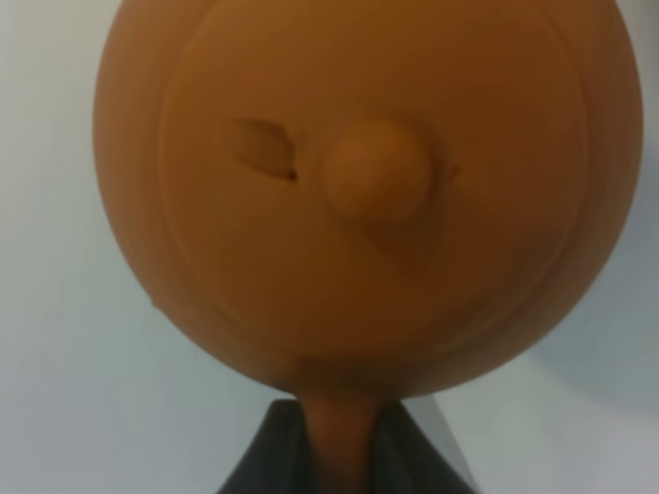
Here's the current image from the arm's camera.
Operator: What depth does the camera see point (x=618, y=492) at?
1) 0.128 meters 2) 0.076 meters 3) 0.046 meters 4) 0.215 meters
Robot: 4
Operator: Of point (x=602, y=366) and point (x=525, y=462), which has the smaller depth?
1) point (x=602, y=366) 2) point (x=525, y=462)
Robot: 1
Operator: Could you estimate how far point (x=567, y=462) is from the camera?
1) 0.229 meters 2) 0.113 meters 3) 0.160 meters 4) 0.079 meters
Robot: 1
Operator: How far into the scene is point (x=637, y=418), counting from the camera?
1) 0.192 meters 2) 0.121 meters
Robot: 1
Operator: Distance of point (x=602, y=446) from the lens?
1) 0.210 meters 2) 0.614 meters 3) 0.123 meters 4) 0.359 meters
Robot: 1
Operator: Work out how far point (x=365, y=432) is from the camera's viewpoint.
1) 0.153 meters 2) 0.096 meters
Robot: 2
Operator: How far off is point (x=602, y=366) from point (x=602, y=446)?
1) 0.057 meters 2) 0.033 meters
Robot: 2
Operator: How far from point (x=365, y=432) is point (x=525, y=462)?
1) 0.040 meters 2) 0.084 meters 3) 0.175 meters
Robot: 3
